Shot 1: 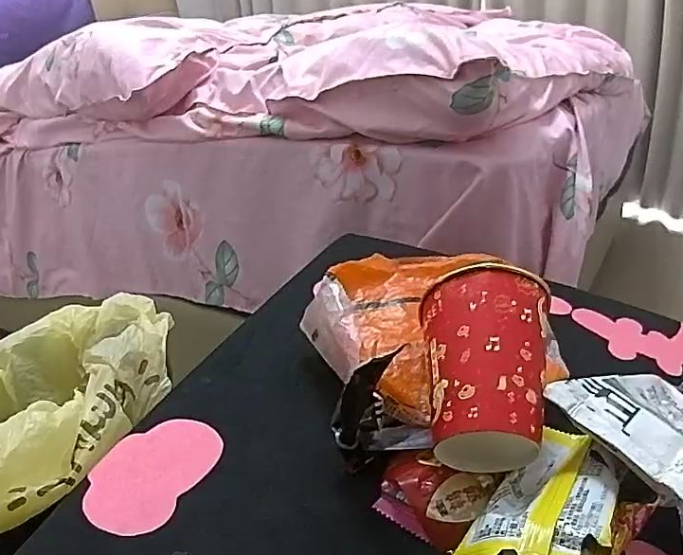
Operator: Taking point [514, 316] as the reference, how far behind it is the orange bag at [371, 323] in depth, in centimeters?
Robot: ~5.3 cm
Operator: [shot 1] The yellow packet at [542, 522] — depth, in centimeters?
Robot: ~21.4 cm
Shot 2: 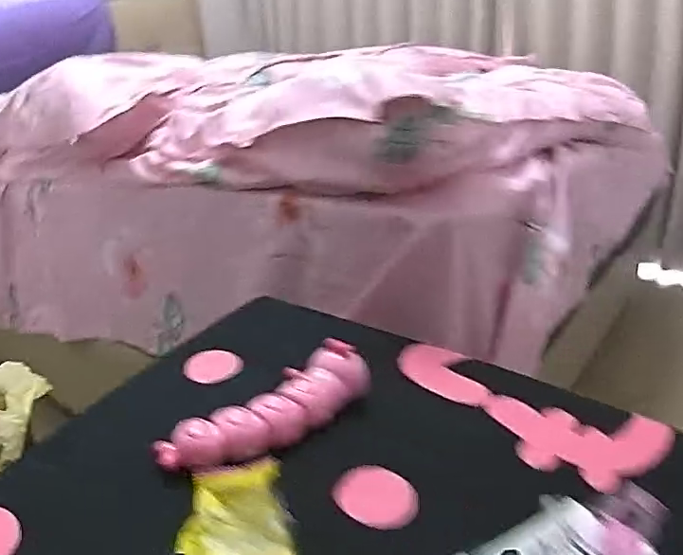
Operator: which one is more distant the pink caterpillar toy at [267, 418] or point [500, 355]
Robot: Point [500, 355]
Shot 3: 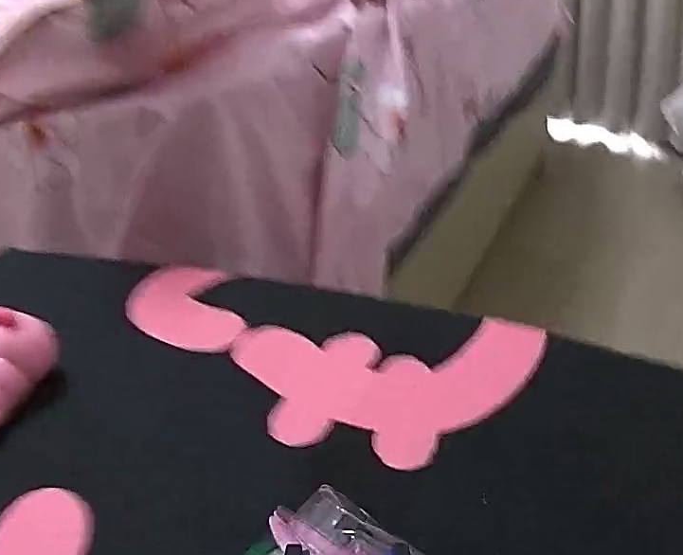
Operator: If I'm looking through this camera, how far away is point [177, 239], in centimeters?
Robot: ~41.8 cm
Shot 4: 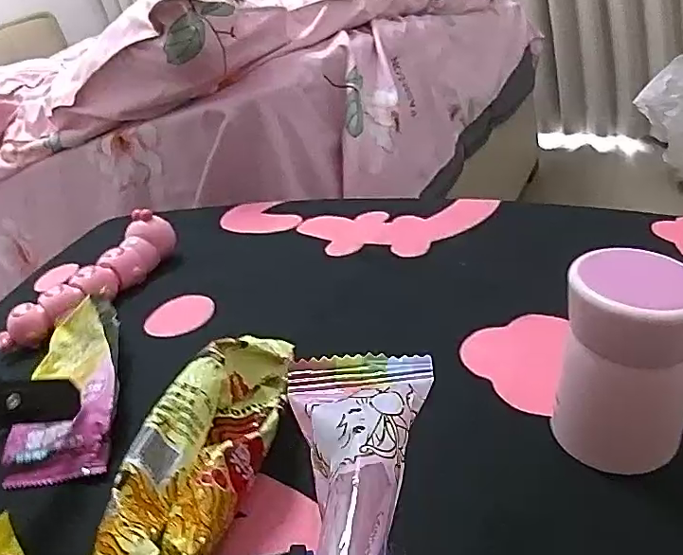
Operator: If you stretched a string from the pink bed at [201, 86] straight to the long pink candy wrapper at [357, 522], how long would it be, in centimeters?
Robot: ~52.3 cm
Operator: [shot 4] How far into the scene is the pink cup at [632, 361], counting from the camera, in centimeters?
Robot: ~16.6 cm
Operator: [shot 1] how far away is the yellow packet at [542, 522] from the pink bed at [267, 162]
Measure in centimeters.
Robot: ~58.5 cm
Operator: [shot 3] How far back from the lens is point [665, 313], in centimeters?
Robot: ~105.9 cm
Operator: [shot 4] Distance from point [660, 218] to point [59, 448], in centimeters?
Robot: ~40.0 cm
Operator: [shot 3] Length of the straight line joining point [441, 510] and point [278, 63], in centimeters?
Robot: ~33.9 cm
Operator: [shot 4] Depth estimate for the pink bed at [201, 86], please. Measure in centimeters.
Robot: ~55.0 cm
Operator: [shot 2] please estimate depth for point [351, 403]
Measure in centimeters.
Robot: ~38.2 cm
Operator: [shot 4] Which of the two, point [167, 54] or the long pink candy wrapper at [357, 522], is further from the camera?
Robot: Point [167, 54]
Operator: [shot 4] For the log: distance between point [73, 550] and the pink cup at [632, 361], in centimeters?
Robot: ~20.6 cm
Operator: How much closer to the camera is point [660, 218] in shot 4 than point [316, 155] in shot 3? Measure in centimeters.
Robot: 7.2 cm
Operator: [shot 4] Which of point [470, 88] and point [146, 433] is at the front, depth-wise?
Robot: Point [146, 433]
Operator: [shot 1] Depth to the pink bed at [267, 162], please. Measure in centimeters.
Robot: ~71.7 cm
